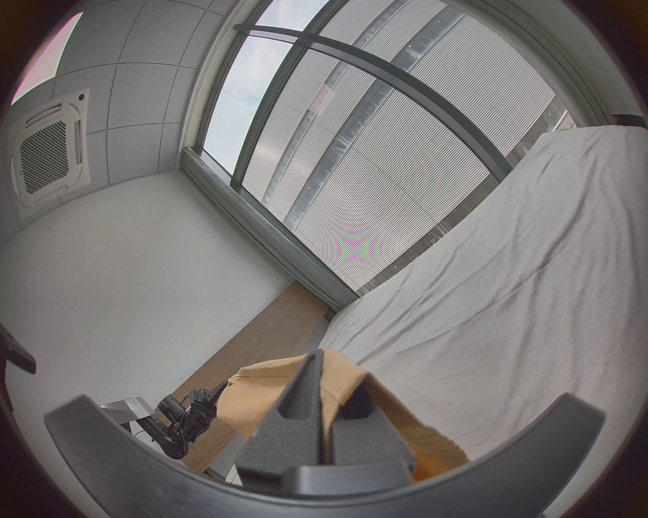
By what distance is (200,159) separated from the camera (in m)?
1.53

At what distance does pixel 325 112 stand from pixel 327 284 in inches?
51.93

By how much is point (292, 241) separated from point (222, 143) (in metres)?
1.41

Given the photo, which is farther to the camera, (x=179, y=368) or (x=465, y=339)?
(x=179, y=368)

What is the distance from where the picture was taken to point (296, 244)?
60.55 inches

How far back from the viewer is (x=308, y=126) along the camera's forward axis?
1114 millimetres

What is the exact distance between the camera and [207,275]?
120.7 centimetres

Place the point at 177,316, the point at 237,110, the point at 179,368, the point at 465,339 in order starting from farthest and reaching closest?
the point at 237,110, the point at 177,316, the point at 179,368, the point at 465,339

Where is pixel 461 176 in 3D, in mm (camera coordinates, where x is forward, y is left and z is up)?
(832, -846, 509)

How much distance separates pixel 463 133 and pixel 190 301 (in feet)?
6.60

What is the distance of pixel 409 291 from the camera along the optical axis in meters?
0.77

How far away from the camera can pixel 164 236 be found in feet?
3.84

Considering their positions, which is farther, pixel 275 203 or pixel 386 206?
pixel 275 203

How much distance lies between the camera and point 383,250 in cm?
125.3

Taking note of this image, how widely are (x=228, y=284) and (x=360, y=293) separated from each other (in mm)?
1089

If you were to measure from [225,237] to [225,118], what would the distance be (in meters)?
1.31

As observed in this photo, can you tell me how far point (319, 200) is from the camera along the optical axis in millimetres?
1328

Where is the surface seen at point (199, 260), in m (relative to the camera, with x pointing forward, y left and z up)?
(1.241, 1.019, -0.013)

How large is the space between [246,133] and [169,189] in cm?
108.2

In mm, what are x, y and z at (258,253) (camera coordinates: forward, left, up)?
(1624, 630, 60)

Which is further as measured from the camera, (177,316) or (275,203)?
(275,203)

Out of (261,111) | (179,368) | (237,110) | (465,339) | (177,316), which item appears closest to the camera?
(465,339)

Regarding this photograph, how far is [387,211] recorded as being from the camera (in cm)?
113.2
